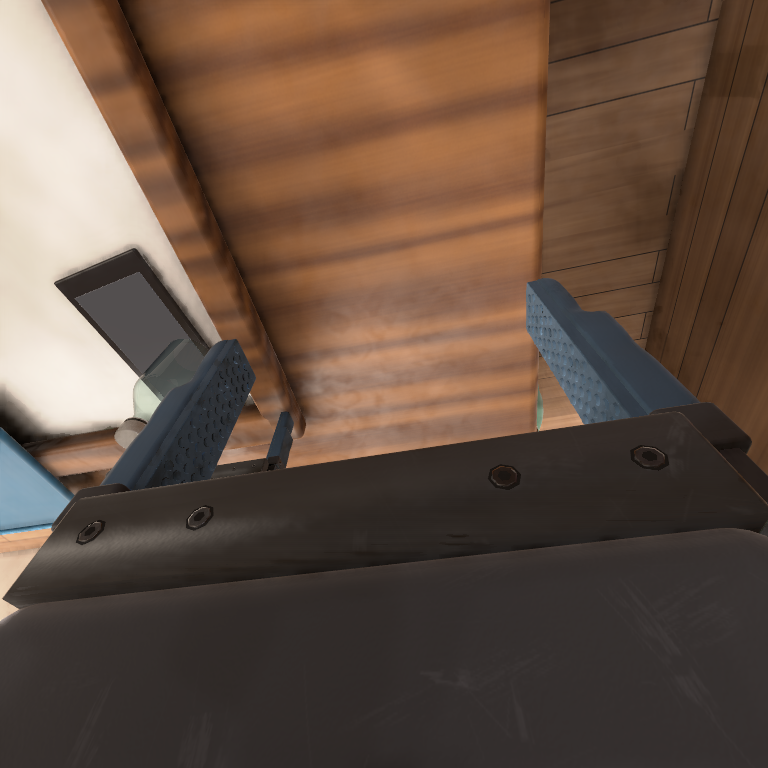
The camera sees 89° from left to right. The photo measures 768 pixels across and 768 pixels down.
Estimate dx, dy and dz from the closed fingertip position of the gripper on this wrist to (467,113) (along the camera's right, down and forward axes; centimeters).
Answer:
(6.9, -19.9, 16.1)

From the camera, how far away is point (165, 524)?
0.215 feet

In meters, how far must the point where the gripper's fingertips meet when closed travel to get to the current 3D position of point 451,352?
0.308

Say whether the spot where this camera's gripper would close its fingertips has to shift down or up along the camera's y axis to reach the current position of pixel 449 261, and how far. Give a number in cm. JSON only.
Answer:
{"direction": "up", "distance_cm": 10.2}

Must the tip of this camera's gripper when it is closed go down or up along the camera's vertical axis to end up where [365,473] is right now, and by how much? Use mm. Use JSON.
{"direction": "down", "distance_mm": 35}

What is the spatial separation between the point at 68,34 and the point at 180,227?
0.422 ft

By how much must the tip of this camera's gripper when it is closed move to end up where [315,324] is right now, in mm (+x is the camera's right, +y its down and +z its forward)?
(-74, -46, 275)

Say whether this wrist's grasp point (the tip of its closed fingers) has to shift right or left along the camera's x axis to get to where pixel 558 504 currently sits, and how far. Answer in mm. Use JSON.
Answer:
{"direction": "right", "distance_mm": 26}

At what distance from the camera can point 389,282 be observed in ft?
1.305

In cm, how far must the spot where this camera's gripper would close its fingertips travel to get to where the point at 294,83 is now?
27.0

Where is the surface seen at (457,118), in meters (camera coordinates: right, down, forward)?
(0.060, -0.216, 0.315)

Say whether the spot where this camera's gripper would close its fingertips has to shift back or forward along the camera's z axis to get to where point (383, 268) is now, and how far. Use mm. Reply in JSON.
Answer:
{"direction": "forward", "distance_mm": 237}

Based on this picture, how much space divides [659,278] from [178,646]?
146.1 centimetres

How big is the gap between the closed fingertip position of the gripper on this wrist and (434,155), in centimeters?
25.4

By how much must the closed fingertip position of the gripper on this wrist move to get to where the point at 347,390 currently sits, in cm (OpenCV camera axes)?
(-4.4, 2.8, 33.0)

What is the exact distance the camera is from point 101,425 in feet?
1.646

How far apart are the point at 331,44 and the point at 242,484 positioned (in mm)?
348

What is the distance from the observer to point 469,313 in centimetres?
41.9

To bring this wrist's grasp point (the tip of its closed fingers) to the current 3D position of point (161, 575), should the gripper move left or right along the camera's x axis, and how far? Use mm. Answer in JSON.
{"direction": "left", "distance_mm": 32}

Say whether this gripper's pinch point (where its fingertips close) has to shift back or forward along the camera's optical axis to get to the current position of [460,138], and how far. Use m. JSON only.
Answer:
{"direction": "forward", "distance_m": 0.172}
